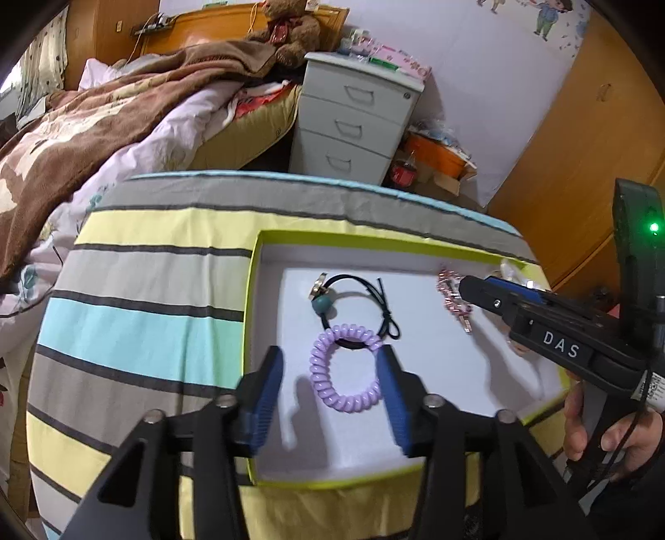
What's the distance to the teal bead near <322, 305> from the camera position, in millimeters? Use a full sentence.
Looking through the camera, the teal bead near <322, 305> is about 165 mm away.

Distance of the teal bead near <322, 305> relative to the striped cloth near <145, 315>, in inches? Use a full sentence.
The distance of the striped cloth near <145, 315> from the teal bead near <322, 305> is about 4.9 in.

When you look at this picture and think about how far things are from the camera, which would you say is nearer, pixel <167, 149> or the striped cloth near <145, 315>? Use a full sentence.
Comparing how far pixel <167, 149> and the striped cloth near <145, 315> are from the camera, the nearer is the striped cloth near <145, 315>.

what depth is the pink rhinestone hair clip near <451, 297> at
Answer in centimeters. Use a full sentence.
The camera is separated from the pink rhinestone hair clip near <451, 297> by 20.4 cm.

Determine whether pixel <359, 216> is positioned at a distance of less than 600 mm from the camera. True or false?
true

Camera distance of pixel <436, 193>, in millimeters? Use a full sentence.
Relative to the camera, pixel <436, 193> sits at a depth of 1045 mm.

